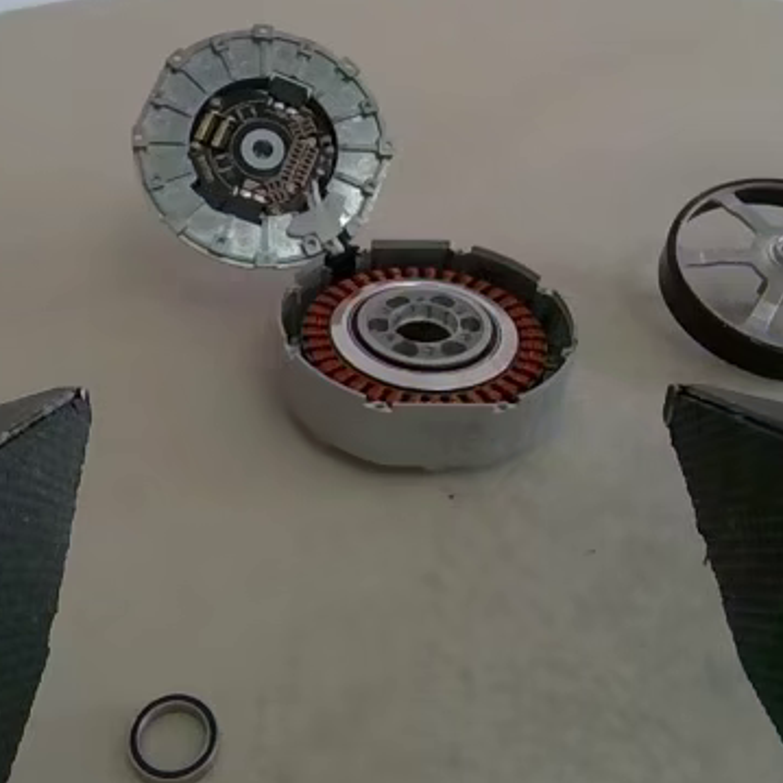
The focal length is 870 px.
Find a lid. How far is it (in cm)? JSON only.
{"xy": [260, 147], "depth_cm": 29.6}
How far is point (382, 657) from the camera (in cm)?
20.2
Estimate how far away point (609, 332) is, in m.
0.303
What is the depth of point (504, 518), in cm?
23.7
